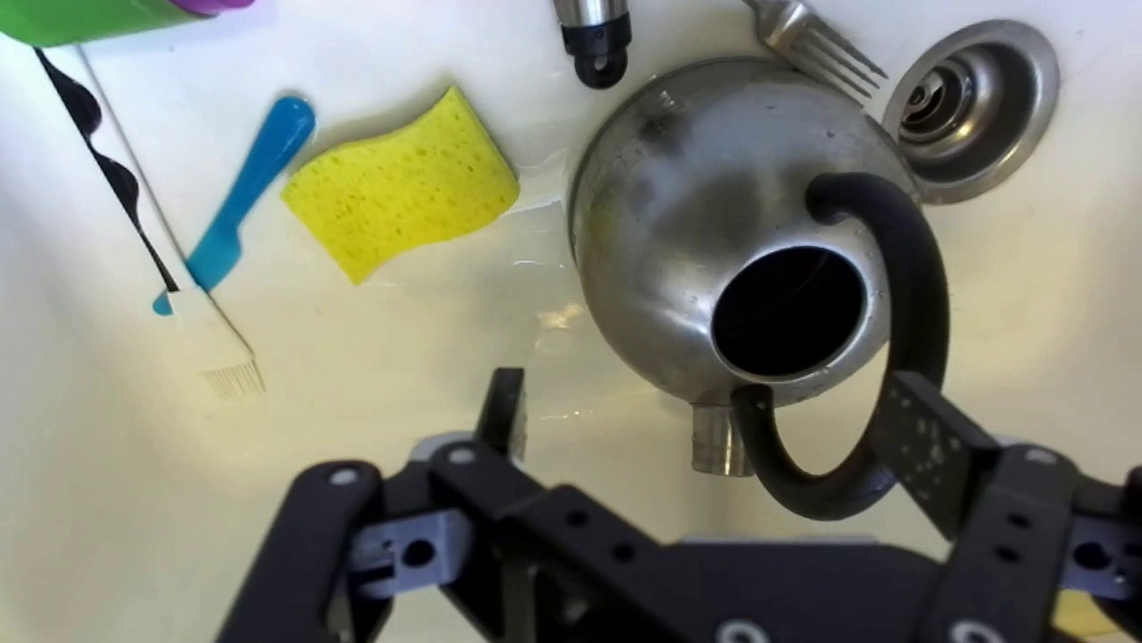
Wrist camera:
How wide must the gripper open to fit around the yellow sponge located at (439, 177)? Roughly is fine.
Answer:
7 cm
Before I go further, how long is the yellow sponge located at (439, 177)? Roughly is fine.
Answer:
12 cm
